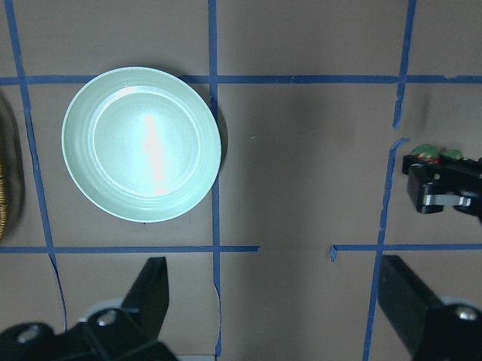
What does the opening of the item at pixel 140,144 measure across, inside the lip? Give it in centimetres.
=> 19 cm
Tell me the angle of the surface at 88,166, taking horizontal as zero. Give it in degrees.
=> 29 deg
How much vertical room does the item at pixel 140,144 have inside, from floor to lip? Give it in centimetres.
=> 2 cm
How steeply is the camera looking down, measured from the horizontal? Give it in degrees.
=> 73 deg
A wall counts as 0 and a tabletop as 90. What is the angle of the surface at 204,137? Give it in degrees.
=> 63 deg
